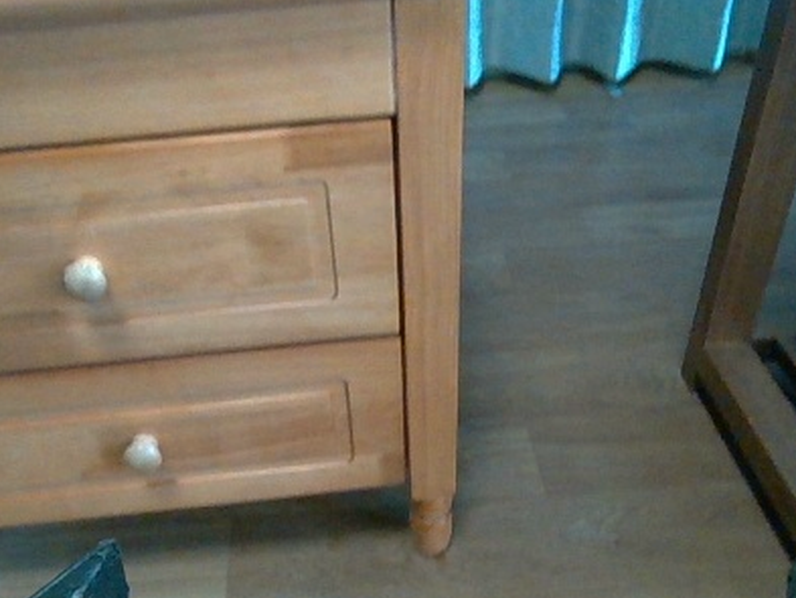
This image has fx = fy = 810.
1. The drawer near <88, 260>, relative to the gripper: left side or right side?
left
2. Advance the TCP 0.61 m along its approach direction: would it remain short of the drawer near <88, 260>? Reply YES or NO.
NO
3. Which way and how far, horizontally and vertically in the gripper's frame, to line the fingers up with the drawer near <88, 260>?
0.175 m to the left and 0.105 m down
